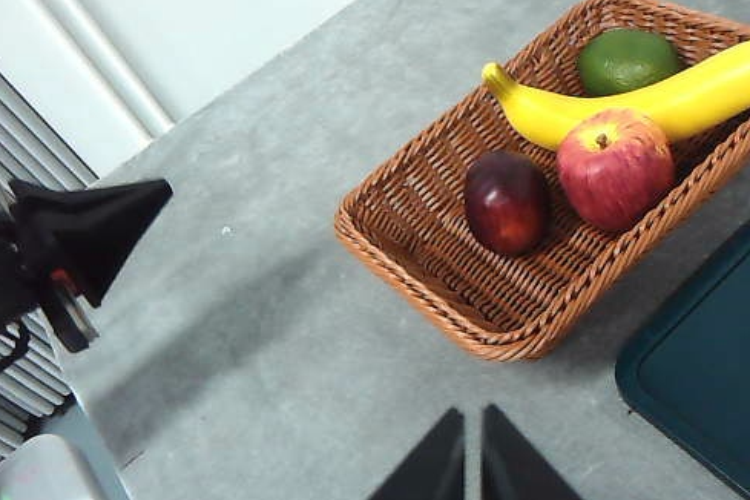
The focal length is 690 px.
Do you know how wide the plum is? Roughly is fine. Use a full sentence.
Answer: The real width of the plum is roughly 53 mm.
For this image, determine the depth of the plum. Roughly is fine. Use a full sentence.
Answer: The z-distance from the camera to the plum is 425 mm.
